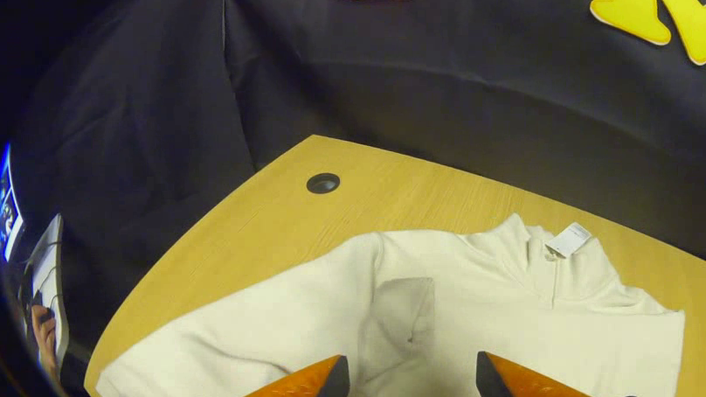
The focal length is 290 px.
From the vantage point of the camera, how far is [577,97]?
0.886 feet

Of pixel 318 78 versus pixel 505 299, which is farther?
pixel 318 78

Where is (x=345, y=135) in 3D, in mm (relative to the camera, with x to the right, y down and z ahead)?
(-19, -148, 568)

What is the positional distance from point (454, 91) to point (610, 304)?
1.334 ft

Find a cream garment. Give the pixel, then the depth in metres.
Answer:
(483, 322), 0.231 metres

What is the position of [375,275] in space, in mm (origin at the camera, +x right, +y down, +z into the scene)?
(23, 96, 297)

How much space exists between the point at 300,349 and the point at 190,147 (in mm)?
522

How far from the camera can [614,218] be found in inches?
13.06

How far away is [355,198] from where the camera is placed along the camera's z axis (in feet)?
1.400

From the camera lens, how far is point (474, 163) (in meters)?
0.445

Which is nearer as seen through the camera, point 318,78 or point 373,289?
point 373,289

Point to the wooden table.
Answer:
(265, 217)

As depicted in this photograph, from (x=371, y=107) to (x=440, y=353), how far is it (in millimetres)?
449

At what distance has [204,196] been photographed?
2.177 ft

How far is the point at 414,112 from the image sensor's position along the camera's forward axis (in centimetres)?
44.7

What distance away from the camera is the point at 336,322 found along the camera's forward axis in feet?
0.838

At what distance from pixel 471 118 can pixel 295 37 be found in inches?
14.78

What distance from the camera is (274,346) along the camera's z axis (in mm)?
243

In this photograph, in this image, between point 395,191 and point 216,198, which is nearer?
point 395,191
